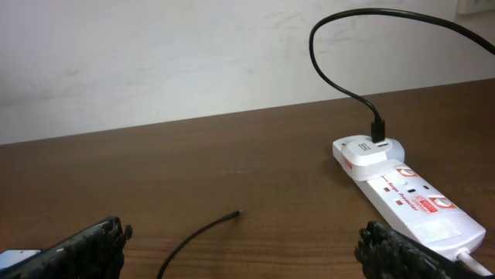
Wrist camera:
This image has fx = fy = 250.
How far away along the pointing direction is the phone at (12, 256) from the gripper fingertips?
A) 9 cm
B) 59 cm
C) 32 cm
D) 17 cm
D
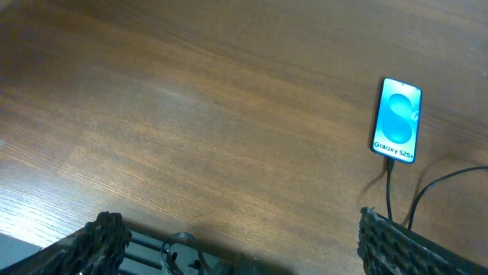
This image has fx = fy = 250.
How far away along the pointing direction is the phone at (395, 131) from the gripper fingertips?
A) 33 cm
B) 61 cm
A
